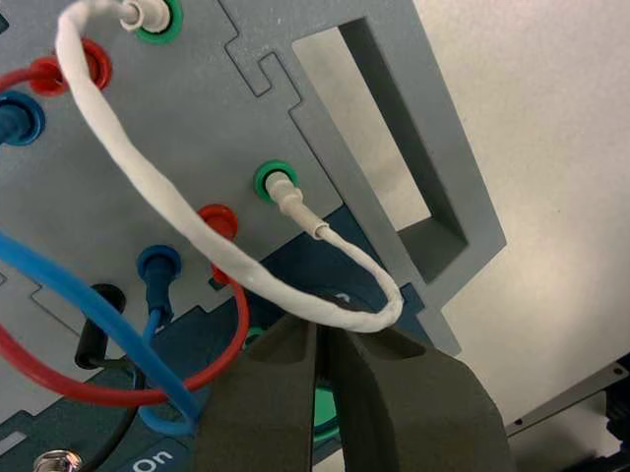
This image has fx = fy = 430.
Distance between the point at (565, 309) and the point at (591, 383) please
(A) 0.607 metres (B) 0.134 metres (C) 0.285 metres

C

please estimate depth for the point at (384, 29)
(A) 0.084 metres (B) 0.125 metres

B

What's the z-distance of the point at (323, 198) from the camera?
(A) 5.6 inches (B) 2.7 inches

A

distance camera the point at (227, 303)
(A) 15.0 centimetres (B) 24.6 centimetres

A

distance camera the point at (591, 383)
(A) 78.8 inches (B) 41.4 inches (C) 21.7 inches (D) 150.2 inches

C

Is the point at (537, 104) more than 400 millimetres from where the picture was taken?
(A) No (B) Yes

A

